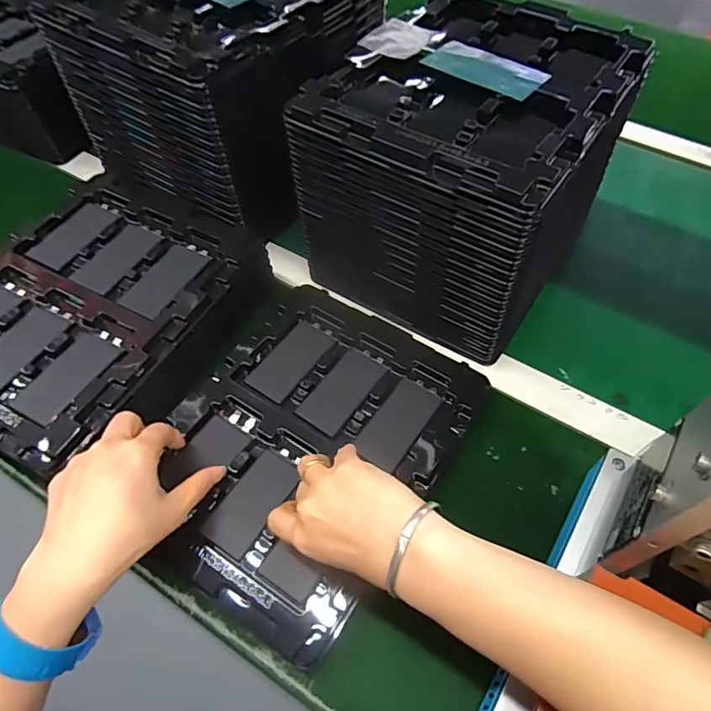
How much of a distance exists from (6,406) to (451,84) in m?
0.44

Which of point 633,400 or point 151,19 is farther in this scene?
point 151,19

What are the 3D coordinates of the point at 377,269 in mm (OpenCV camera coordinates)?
(21, -78, 469)

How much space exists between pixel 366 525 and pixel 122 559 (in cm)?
15.9

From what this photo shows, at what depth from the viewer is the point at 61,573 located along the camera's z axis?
0.30m

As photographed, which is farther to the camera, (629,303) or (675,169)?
(675,169)

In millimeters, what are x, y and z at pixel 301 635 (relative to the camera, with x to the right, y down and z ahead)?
(-37, 193, 334)

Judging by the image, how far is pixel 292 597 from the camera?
0.35 metres

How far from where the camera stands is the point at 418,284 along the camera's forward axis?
0.46 m

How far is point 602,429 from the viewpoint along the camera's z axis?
43.2 centimetres

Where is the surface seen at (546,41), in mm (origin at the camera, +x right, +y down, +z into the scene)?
(172, -278, 456)

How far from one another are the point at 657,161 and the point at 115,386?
68.4 centimetres

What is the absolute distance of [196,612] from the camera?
1.225ft

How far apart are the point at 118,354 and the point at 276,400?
0.14 metres

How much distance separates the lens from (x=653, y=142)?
0.66 meters

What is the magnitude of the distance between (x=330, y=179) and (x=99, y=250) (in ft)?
0.80

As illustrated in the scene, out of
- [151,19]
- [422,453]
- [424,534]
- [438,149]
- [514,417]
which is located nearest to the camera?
[424,534]

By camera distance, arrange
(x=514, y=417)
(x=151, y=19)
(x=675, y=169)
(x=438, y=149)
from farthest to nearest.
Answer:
(x=675, y=169) → (x=151, y=19) → (x=514, y=417) → (x=438, y=149)

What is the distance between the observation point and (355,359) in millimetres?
469

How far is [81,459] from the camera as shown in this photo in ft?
1.14

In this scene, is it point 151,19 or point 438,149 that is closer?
point 438,149

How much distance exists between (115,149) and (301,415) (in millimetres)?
374

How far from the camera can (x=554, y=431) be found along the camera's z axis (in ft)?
1.46
